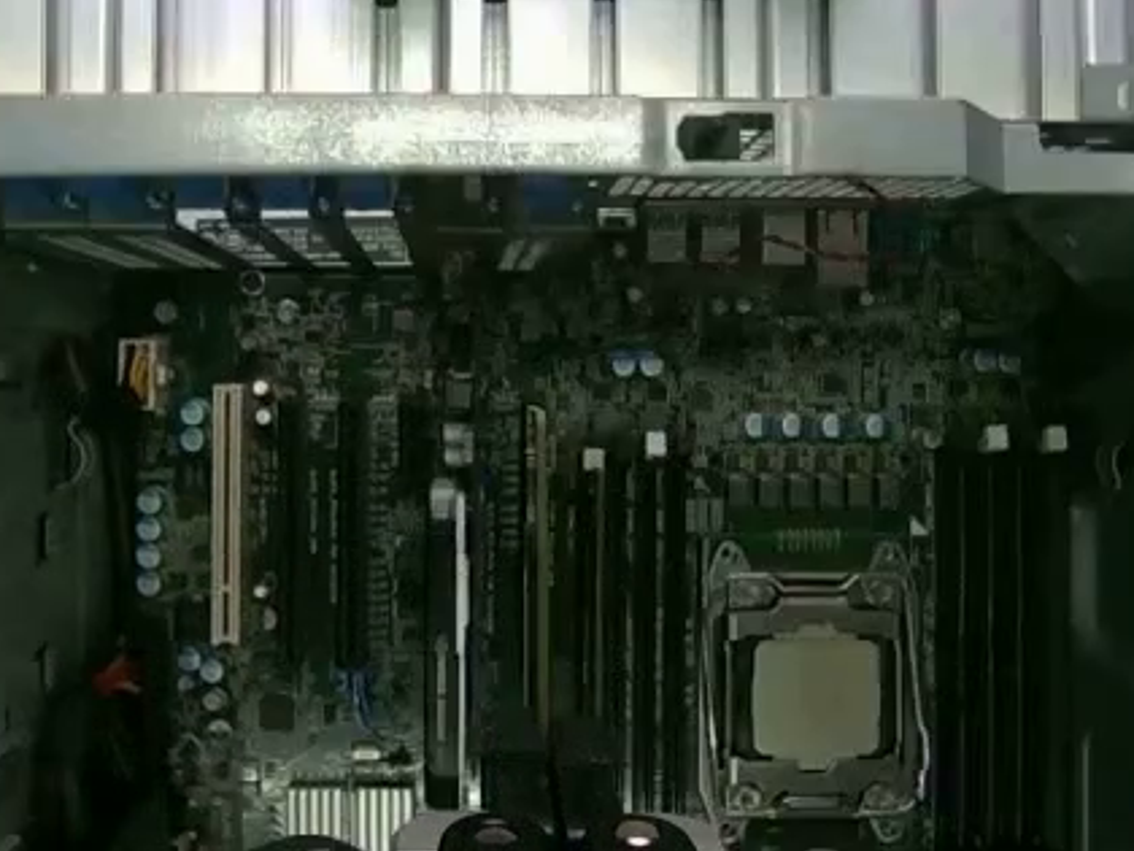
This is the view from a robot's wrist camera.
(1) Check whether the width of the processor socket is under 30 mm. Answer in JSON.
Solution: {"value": false}
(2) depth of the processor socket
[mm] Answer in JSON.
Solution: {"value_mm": 359}
